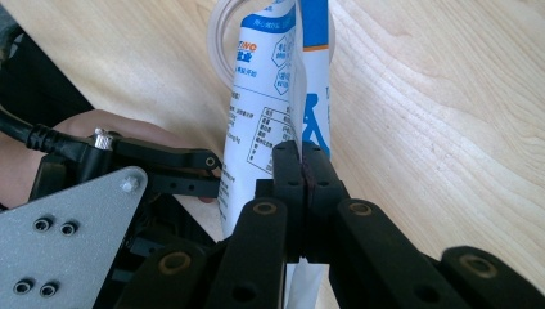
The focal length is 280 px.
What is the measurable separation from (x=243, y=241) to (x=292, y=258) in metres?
0.028

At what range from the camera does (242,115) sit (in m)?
0.160

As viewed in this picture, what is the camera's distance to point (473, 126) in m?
0.261

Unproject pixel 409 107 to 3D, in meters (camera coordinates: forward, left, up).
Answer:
(0.262, -0.129, 0.044)

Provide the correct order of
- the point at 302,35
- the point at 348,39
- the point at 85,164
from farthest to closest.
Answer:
the point at 348,39, the point at 85,164, the point at 302,35

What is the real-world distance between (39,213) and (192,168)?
84 millimetres

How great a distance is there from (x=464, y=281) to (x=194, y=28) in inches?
10.89

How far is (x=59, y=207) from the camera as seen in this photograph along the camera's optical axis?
4.07 inches

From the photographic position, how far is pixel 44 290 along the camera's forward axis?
0.096 m

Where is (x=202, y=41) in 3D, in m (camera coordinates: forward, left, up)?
(0.263, 0.066, 0.106)

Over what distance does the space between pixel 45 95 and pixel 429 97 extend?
0.418m

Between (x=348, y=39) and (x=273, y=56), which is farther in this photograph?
(x=348, y=39)

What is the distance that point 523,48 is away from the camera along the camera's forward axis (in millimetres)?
256

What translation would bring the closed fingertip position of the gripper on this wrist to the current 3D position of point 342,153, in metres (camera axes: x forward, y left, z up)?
(0.154, -0.058, 0.007)

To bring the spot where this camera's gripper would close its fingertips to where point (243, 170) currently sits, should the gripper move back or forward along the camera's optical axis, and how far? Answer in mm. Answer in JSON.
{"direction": "forward", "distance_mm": 46}

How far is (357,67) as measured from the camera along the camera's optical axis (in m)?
0.261

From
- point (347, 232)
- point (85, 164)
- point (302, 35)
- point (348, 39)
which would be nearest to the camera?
point (347, 232)

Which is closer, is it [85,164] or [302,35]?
[302,35]

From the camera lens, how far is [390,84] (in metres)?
0.261

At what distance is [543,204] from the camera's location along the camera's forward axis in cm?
26.4

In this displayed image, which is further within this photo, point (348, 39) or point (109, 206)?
point (348, 39)

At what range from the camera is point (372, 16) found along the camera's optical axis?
25.8 cm

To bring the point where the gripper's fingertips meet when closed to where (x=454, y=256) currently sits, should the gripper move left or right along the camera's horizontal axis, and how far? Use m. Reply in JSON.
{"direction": "right", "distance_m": 0.030}

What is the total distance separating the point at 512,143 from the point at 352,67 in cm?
16.7

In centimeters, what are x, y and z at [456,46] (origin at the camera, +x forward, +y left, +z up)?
(25.8, -17.2, 10.0)

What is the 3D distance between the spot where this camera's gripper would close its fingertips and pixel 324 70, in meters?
0.050

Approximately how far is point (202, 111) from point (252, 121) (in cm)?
12.6
